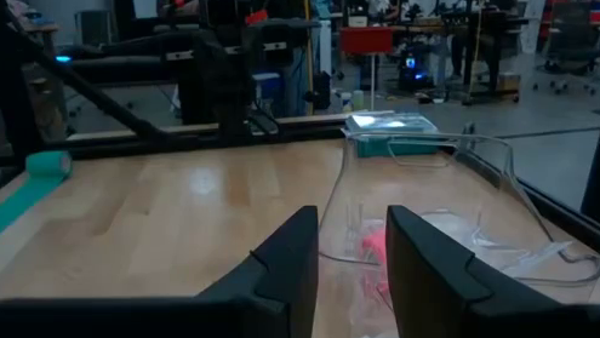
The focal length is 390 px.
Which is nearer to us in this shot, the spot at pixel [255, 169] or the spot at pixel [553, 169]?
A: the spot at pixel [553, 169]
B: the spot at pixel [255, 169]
B
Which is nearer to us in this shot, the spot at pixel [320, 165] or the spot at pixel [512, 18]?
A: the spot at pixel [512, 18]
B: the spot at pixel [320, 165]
B
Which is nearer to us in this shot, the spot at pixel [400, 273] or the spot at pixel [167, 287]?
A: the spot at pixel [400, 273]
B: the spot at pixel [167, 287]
A
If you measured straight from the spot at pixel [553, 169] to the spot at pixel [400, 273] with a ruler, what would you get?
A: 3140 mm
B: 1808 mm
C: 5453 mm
A
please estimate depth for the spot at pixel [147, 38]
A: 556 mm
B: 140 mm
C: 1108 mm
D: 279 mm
C
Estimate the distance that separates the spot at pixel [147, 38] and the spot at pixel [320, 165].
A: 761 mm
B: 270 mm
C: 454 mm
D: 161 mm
A
